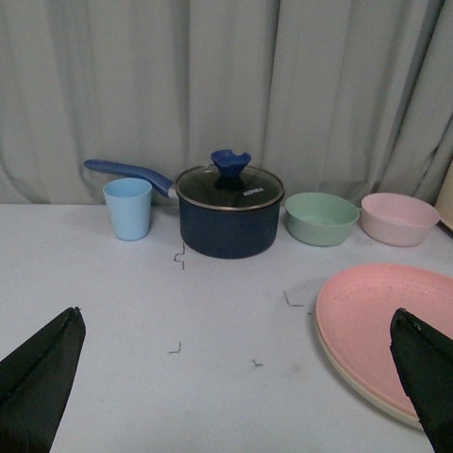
- Which half of a non-mirrored copy of this photo contains the part of the pink plate near (360, 299), left or right?
- Right
- In a left-to-right scan of the image, is the green bowl near (324, 228) met before or after the midpoint?
- After
- Ignoring the half of the frame that the part of the pink plate near (360, 299) is missing from, which half remains to look at, right or left?
- Right
- Which way should the camera turn, right or left, for the green bowl near (324, 228) to leave the frame before whatever is at the centre of the current view does?
- Left
